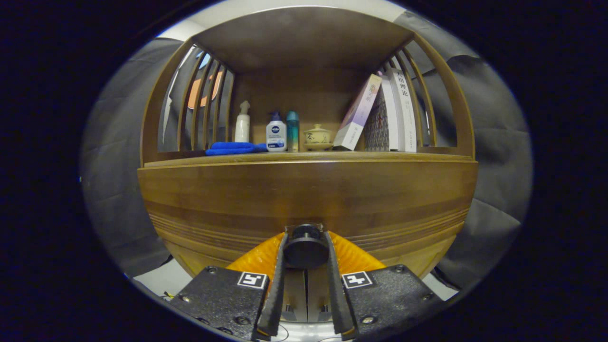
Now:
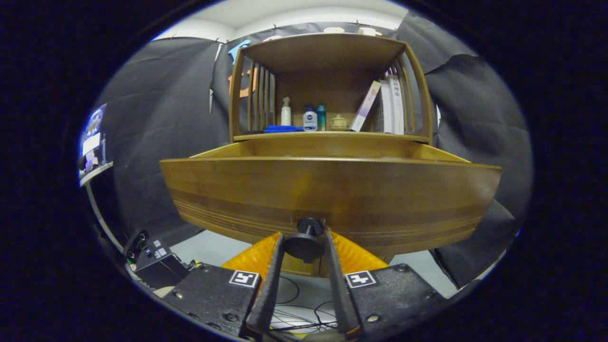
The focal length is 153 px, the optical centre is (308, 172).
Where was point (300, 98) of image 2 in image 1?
[265, 103]
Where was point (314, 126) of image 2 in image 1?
[282, 143]
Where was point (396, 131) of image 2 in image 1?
[406, 147]
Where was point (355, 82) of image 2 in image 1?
[340, 82]
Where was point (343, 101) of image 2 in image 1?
[324, 106]
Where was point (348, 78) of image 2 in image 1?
[330, 77]
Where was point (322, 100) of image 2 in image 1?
[294, 105]
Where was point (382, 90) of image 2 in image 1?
[384, 88]
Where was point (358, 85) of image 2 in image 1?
[344, 85]
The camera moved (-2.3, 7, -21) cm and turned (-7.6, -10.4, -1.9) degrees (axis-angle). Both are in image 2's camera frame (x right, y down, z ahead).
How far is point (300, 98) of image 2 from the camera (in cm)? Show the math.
In image 1: (265, 103)
Lens distortion: too large to triangulate
Depth by eye ≈ 64.6 cm
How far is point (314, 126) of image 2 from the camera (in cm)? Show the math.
In image 1: (282, 143)
Lens distortion: too large to triangulate
Depth by eye ≈ 63.0 cm
